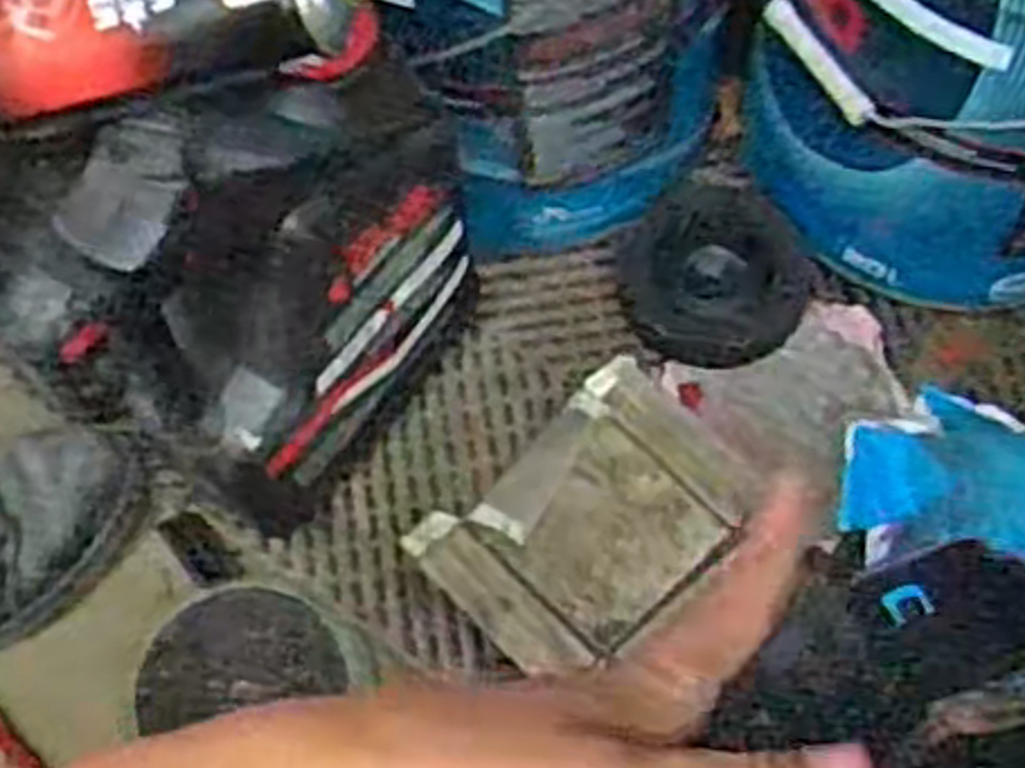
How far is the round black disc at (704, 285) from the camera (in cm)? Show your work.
Edge pixels: (615, 272), (817, 274)
True size ≈ 12.7 cm
Size in pixels = √((817 - 615)² + (274 - 272)²) = 202 px
Focal length ≈ 1440 px
Distance = focal length × true size / size in pixels = 1440 × 12.7 / 202 = 90.5 cm
